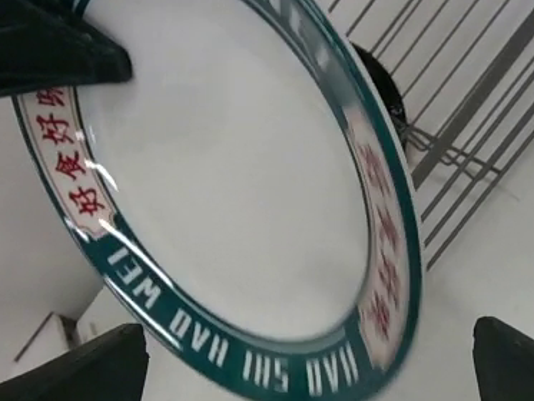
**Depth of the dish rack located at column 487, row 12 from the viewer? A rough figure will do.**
19 inches.

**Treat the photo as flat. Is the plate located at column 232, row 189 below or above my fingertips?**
Above.

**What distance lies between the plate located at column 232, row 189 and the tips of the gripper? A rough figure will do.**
3 inches.

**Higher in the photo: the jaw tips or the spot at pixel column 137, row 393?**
The jaw tips.

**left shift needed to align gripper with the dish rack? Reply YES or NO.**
NO.

